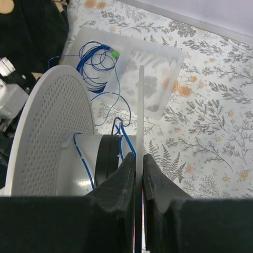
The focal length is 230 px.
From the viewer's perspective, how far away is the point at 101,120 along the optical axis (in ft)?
1.954

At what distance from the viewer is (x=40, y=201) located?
34 mm

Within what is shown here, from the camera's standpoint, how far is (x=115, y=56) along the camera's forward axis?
61.9cm

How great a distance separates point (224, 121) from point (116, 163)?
418 mm

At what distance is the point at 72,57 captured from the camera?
0.656m

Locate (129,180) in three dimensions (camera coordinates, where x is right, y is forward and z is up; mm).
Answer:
(1, 94, -22)

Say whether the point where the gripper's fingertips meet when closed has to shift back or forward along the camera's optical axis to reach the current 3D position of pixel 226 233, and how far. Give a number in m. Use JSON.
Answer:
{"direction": "back", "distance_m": 0.120}

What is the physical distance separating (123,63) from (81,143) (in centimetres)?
47.9

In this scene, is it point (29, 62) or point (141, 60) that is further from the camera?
point (141, 60)

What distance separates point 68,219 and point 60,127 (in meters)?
0.145

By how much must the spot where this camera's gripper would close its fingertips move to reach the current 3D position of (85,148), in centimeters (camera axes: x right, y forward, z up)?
(-4.1, 3.0, 0.3)

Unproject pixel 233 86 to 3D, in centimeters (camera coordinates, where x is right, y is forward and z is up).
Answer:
(25.7, 53.3, 9.7)

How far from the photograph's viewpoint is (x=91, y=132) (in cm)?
23.6

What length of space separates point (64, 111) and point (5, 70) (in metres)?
0.183

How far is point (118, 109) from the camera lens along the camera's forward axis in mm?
593

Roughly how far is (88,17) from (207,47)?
374 millimetres

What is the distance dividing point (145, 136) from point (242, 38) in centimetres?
35.3

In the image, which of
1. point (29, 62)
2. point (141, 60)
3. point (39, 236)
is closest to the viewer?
point (39, 236)

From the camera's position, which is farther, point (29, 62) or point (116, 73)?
point (116, 73)

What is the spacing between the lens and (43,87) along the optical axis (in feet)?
0.476

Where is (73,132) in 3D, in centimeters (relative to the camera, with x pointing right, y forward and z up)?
(-4.4, 19.2, -0.6)

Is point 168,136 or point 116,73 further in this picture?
point 116,73

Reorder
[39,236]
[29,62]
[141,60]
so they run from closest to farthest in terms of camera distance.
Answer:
1. [39,236]
2. [29,62]
3. [141,60]

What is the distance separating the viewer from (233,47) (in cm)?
56.1

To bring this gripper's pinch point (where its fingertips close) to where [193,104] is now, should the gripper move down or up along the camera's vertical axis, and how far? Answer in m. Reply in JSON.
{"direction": "up", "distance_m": 0.073}

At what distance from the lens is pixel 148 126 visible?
55.9cm

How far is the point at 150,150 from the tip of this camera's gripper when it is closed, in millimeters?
396
